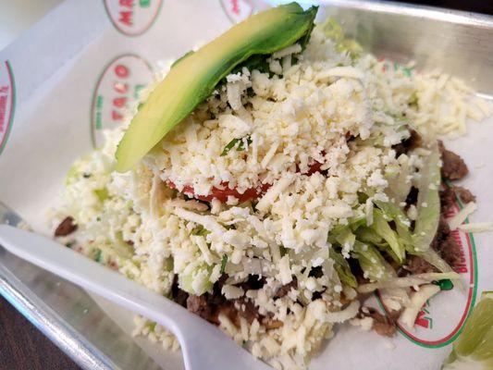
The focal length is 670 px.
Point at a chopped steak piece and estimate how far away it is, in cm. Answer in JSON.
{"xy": [446, 244], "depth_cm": 25.2}
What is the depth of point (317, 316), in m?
0.24
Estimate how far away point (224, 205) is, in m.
0.23
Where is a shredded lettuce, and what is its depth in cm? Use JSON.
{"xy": [427, 203], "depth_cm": 25.6}
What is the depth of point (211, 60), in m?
0.23
